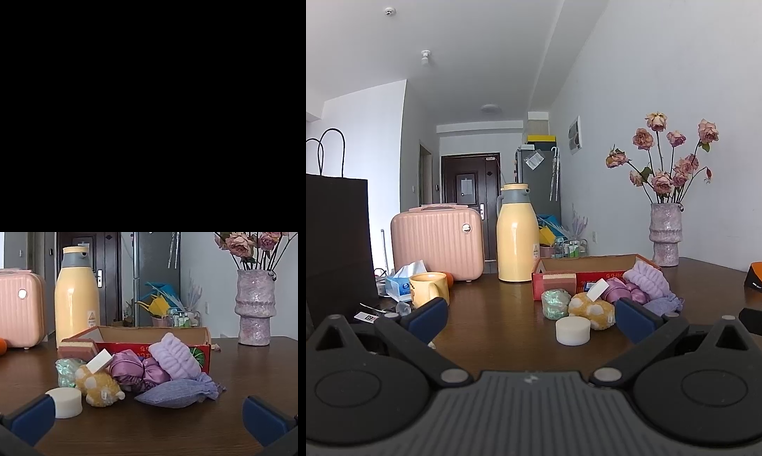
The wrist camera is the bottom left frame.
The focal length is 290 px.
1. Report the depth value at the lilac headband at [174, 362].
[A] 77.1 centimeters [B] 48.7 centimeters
B
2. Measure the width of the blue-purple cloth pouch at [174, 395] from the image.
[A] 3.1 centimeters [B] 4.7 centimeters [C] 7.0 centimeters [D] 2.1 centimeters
B
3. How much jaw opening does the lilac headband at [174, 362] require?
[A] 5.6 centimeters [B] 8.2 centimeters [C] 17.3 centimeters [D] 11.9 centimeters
A
